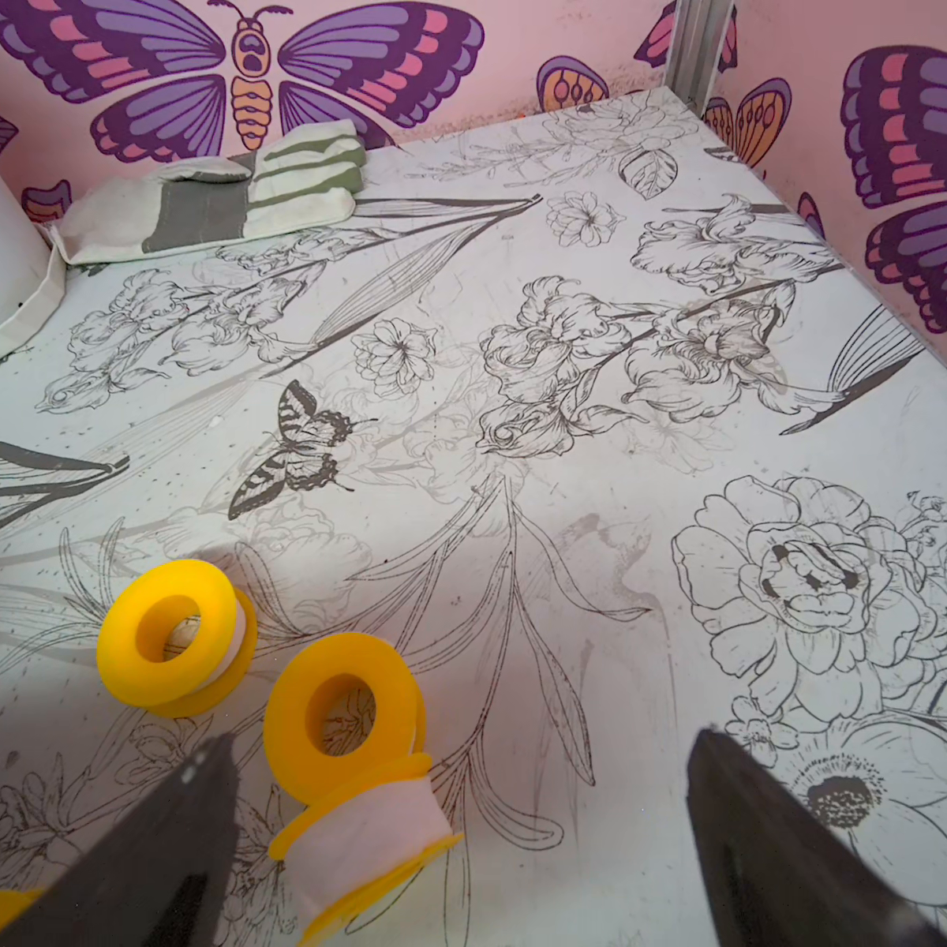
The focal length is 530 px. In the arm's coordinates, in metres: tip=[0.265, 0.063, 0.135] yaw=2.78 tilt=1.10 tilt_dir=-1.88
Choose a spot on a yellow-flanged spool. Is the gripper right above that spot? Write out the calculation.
Yellow-flanged spool: at (368, 833)
Spot straight below the gripper: (499, 828)
Offset right in the picture ~ -0.036 m
Offset up in the picture ~ -0.005 m
Picture right, in the arm's axes = (cos(yaw), sin(yaw)) = (cos(2.78), sin(2.78)) = (-0.935, 0.354)
Picture up, in the arm's axes = (-sin(yaw), cos(yaw)) = (-0.354, -0.935)
Move = offset right * picture right + offset up * picture up = -0.036 * (-0.935, 0.354) + (-0.005) * (-0.354, -0.935) = (0.035, -0.008) m
New position = tip + move = (0.265, 0.063) + (0.035, -0.008) = (0.300, 0.055) m
Distance to move = sqrt(0.035**2 + (-0.008)**2) = 0.036 m
Lined up (within 0.02 m)? 0.036 >= 0.02, so no
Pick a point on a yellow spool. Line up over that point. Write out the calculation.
Yellow spool: at (184, 589)
Spot straight below the gripper: (499, 828)
Offset right in the picture ~ -0.135 m
Offset up in the picture ~ 0.080 m
Picture right, in the arm's axes = (cos(yaw), sin(yaw)) = (cos(2.78), sin(2.78)) = (-0.935, 0.354)
Picture up, in the arm's axes = (-sin(yaw), cos(yaw)) = (-0.354, -0.935)
Move = offset right * picture right + offset up * picture up = -0.135 * (-0.935, 0.354) + 0.080 * (-0.354, -0.935) = (0.098, -0.123) m
New position = tip + move = (0.265, 0.063) + (0.098, -0.123) = (0.363, -0.060) m
Distance to move = sqrt(0.098**2 + (-0.123)**2) = 0.157 m
Already lined up (within 0.02 m)? 0.157 >= 0.02, so no
